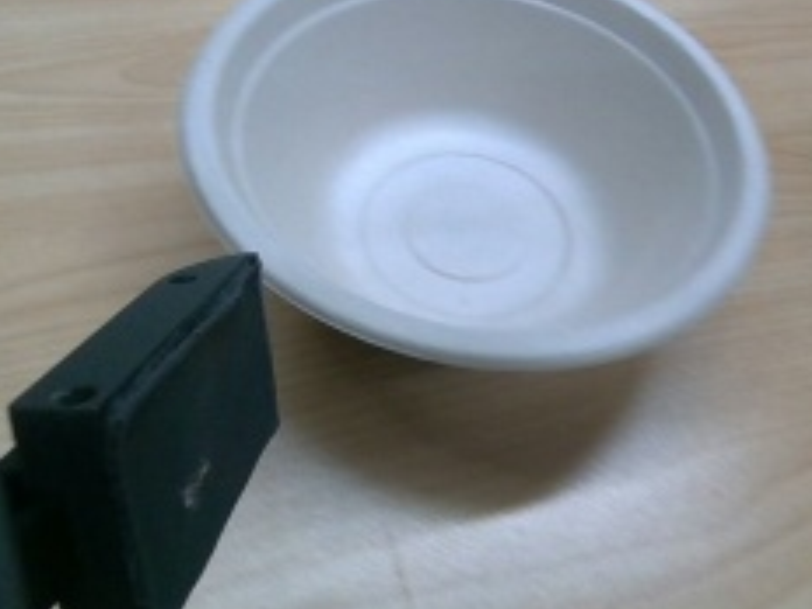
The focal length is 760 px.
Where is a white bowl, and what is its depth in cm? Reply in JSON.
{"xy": [474, 155], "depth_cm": 21.8}
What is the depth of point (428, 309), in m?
0.190
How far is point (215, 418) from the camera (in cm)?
8.7
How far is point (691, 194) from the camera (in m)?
0.188
